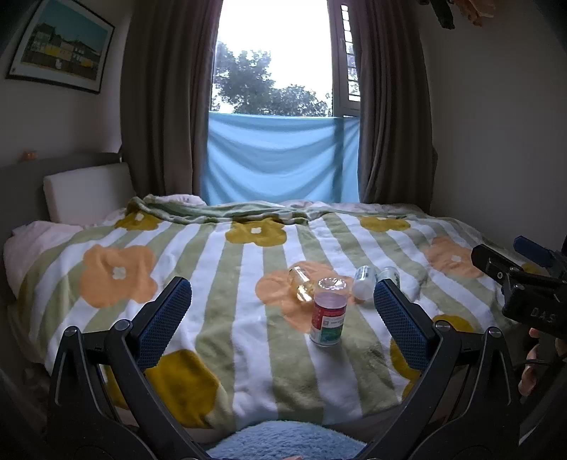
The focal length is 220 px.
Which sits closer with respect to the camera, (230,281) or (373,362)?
(373,362)

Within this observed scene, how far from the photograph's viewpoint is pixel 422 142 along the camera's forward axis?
1277 mm

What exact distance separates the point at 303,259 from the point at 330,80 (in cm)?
132.9

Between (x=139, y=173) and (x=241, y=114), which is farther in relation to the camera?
(x=241, y=114)

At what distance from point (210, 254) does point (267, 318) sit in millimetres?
344

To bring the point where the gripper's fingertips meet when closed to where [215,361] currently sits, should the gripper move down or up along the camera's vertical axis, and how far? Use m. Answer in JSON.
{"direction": "down", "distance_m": 0.215}

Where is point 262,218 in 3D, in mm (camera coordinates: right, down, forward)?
(-97, -1, 969)

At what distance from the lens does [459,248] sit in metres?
0.650

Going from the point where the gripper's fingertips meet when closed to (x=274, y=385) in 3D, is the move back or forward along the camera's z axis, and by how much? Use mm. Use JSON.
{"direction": "forward", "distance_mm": 140}

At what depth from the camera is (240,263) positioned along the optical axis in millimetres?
662

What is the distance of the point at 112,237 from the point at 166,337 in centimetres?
77.3

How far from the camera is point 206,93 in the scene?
1.087 m

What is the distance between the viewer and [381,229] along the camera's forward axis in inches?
33.09

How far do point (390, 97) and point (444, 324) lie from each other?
5.060 ft

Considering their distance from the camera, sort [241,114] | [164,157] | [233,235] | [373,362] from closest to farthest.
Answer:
1. [373,362]
2. [233,235]
3. [164,157]
4. [241,114]

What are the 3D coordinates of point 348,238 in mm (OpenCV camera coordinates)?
(246, 74, 806)

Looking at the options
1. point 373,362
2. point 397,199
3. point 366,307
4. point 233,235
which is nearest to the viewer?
point 373,362

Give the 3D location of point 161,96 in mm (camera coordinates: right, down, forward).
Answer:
(-732, -734, 1006)

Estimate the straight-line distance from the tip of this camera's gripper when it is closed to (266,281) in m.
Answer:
0.472

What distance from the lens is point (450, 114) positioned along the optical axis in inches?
39.94

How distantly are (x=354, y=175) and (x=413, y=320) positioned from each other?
152.7 centimetres

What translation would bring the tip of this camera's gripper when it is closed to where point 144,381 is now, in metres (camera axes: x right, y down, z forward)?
(-0.041, 0.013, -0.090)

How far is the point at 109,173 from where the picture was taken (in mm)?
881

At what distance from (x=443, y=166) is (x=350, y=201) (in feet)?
2.470

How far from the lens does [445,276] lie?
52.8cm

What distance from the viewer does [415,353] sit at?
2.53 inches

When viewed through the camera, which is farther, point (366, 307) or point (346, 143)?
point (346, 143)
